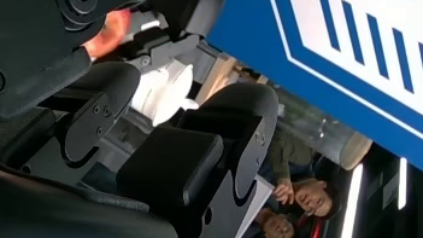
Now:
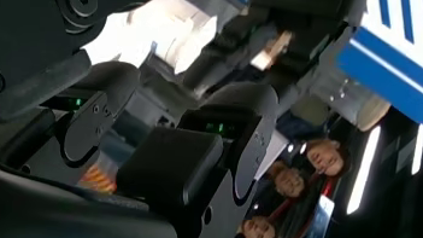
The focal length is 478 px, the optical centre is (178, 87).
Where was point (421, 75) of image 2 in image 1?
[397, 108]
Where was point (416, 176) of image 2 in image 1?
[403, 211]
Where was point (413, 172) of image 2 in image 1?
[400, 207]
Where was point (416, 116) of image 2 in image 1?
[399, 151]
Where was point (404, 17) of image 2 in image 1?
[376, 54]
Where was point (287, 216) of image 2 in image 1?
out of view
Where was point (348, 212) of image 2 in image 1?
out of view
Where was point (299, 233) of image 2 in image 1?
out of view
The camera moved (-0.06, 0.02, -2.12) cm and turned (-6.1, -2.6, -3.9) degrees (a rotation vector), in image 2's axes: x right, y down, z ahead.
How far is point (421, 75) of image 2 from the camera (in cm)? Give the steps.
Match in image 1: (397, 108)
Lens distortion: small
Without the rotation = (397, 108) rotated by (6.1, 2.6, 3.9) degrees = (423, 73)
Disparity in x = 423 - 421 = 2 px, too small to triangulate
Depth by eye ≈ 113.3 cm
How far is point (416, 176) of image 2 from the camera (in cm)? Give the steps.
Match in image 1: (403, 211)
Lens distortion: small
Without the rotation = (403, 211) rotated by (6.1, 2.6, 3.9) degrees = (417, 176)
Disparity in x = 417 - 416 = 1 px, too small to triangulate
Depth by eye ≈ 430.2 cm
